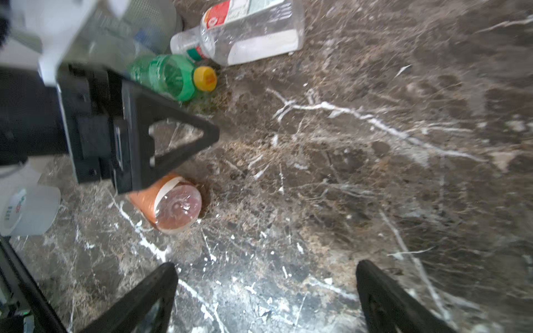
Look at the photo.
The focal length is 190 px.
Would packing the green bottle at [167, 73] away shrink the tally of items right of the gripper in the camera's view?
No
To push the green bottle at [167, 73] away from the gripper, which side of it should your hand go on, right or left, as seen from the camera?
Right
